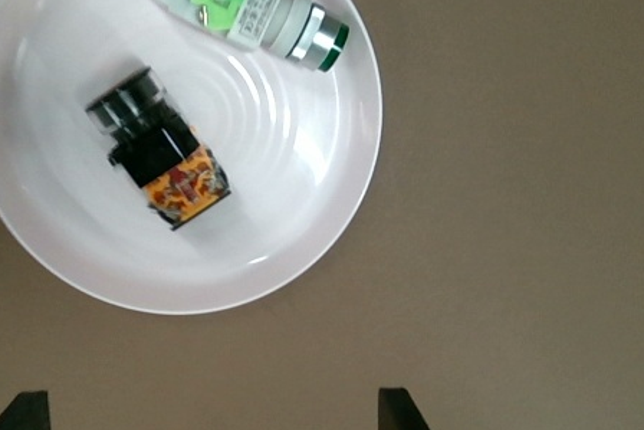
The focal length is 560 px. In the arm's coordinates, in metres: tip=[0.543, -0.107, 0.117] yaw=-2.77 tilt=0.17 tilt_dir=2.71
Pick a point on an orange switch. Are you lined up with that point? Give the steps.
Orange switch: at (158, 150)
Where the gripper would land: (197, 261)
Offset right in the image ≈ -0.016 m
Offset up in the image ≈ 0.061 m
Image right, in the arm's axes = (cos(yaw), sin(yaw)) = (cos(-2.77), sin(-2.77)) = (-0.932, -0.363)
Image up, in the arm's axes = (-sin(yaw), cos(yaw)) = (0.363, -0.932)
Move = offset right · image right + offset up · image up = -0.016 · (-0.932, -0.363) + 0.061 · (0.363, -0.932) = (0.037, -0.051) m
Target = tip + move = (0.543, -0.107) + (0.037, -0.051) = (0.580, -0.158) m
Distance to move = √(0.037² + (-0.051)²) = 0.063 m
Lined up (within 0.02 m)? 0.063 ≥ 0.02, so no
